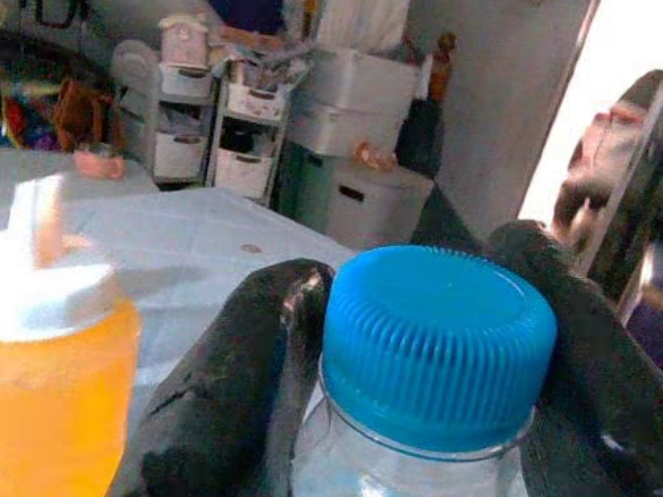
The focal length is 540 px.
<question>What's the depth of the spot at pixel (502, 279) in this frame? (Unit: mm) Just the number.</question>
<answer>79</answer>
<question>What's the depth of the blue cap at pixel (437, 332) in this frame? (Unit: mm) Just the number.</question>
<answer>66</answer>
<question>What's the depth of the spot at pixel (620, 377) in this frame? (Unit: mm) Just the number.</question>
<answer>61</answer>
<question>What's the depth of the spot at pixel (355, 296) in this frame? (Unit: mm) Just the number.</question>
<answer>75</answer>
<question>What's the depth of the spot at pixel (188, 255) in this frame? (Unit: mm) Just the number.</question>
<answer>547</answer>
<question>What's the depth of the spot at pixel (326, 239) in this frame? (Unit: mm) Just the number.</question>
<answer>704</answer>
